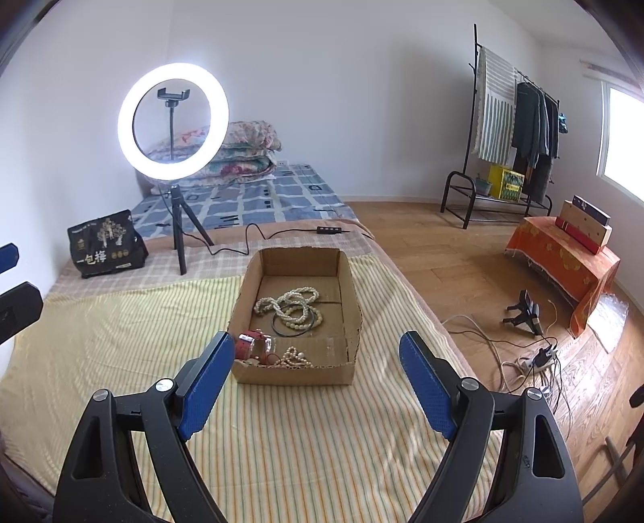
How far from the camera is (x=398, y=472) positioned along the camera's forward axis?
0.201 metres

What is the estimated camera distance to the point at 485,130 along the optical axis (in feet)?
4.305

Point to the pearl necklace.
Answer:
(288, 302)

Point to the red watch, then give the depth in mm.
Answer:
[252,345], 289 mm

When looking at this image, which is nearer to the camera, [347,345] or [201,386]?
[201,386]

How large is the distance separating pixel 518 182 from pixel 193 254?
238.5cm

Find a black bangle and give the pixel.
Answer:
(293, 328)

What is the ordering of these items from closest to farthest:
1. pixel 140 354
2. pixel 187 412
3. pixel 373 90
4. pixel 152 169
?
pixel 187 412
pixel 140 354
pixel 152 169
pixel 373 90

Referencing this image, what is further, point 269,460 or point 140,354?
point 140,354

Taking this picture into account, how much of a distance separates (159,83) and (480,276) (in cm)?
147.5

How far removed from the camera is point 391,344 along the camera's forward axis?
36.7cm

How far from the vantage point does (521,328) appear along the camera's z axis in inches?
30.73

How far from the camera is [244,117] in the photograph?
4.600ft

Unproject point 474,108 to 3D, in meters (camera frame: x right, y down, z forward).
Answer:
(1.183, -1.190, 1.291)

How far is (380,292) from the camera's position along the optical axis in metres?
0.468

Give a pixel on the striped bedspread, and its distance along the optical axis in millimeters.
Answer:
[120, 334], 342 millimeters

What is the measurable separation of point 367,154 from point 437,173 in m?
0.695

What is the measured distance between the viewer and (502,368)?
63.3 centimetres

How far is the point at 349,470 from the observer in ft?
0.680

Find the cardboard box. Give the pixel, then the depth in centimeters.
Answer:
[293,374], 27.3 centimeters

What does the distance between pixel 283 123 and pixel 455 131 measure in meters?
1.462

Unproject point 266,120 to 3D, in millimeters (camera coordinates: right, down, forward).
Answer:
(-342, -995, 1450)
